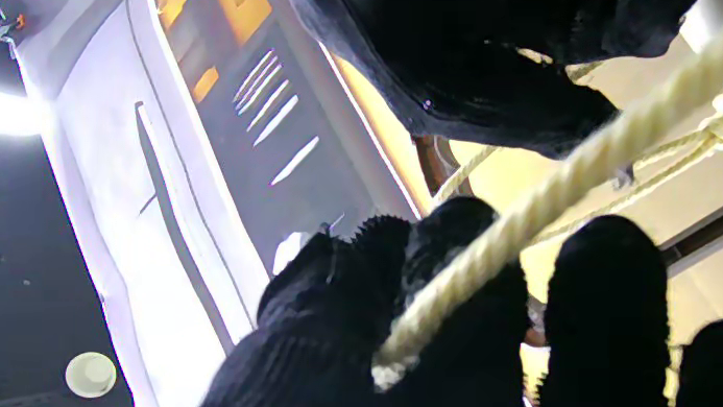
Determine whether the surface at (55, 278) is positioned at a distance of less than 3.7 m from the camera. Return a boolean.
true
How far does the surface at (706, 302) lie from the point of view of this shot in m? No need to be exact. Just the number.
0.36
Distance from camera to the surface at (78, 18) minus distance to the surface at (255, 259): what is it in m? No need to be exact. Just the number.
0.30
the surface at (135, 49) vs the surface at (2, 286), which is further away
surface at (2, 286)
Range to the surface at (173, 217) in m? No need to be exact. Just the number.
0.71
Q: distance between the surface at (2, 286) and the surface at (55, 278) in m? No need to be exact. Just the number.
0.16
